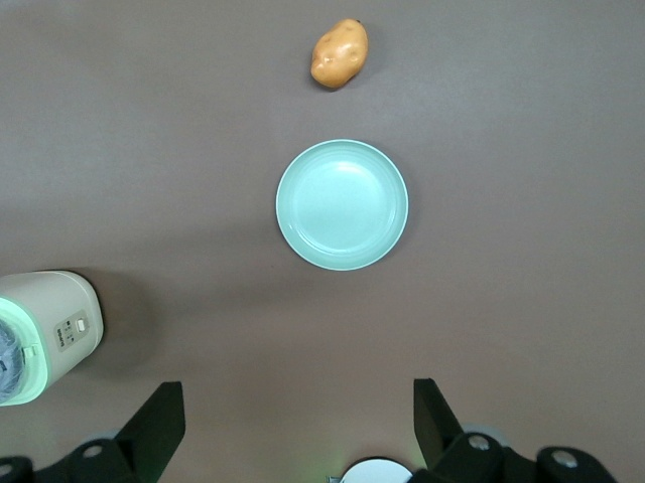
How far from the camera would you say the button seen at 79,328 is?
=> The camera is 597 mm from the button seen at 79,328.
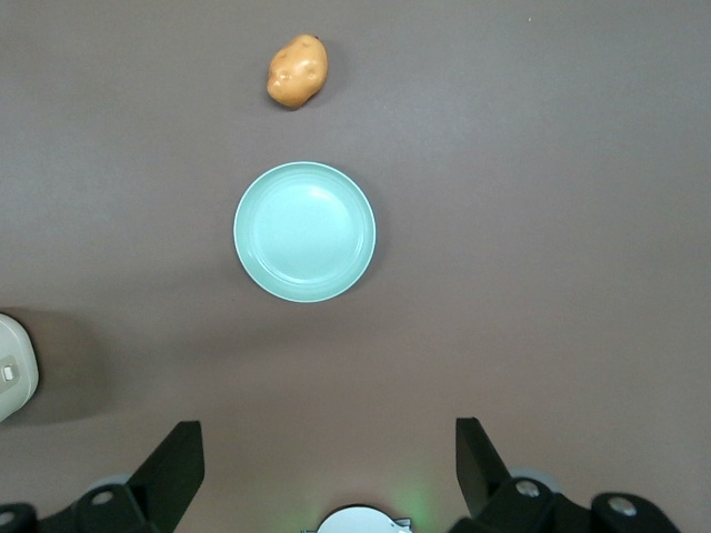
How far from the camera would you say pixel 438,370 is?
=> The camera is 672 mm from pixel 438,370.
